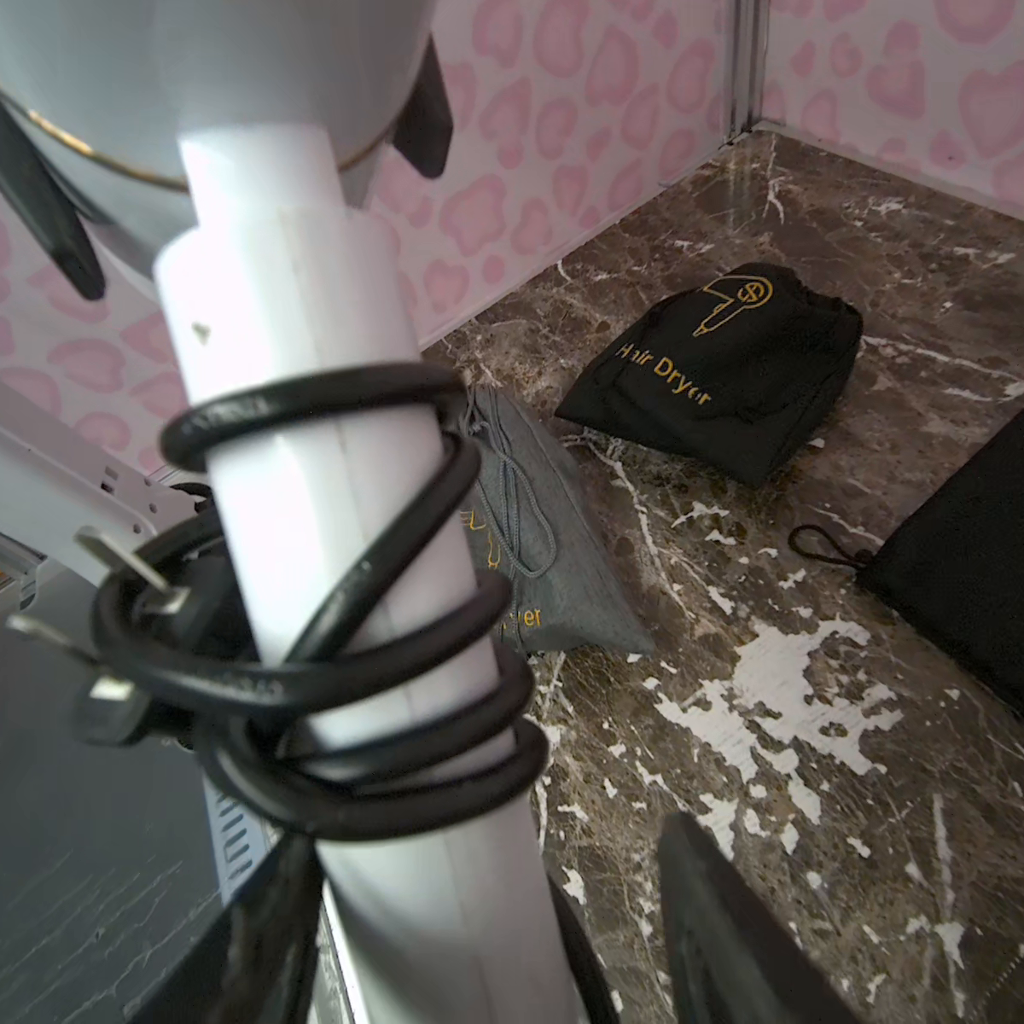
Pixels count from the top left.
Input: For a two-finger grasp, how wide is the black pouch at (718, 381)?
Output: 163 millimeters.
